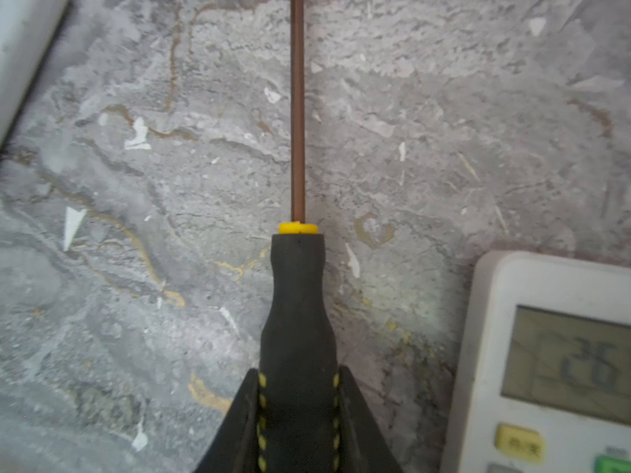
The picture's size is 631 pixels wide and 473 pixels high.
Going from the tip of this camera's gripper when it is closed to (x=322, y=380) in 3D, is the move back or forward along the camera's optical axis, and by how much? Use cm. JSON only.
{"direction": "back", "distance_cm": 1.9}

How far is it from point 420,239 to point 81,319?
14.8cm

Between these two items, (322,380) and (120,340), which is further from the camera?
(120,340)

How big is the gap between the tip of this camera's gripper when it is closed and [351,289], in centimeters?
3.8

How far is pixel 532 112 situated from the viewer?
0.319 ft

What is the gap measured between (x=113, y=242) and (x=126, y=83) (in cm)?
6.5

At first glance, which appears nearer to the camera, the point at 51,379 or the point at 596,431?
the point at 596,431

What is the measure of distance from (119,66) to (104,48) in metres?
0.011

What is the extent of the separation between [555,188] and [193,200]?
0.133m

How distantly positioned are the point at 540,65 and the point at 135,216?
16.2cm

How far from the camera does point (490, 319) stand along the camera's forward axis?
0.278 feet

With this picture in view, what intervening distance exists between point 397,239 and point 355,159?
3.2 centimetres

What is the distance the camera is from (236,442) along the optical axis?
0.189ft

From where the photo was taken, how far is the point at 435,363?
0.101 meters

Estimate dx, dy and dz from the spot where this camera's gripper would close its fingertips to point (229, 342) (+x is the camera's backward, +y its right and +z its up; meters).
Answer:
(-0.012, -0.027, 0.008)

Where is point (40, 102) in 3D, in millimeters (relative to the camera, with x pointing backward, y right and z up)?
(-111, -127, 58)

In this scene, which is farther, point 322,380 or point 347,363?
point 347,363

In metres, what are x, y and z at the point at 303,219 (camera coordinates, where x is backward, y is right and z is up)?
(-0.091, -0.005, 0.005)

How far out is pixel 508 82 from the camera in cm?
9.7

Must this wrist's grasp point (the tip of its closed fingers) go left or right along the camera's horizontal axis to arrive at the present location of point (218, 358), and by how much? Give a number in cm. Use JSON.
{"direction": "left", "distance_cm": 3.2}

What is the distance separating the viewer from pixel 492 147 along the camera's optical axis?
0.322 feet

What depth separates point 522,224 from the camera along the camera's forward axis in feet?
0.322

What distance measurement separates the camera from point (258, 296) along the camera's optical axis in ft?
0.346

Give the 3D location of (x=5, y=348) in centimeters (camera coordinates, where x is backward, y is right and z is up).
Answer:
(-11.5, -14.7, -5.0)

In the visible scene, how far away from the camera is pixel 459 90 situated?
0.098 m
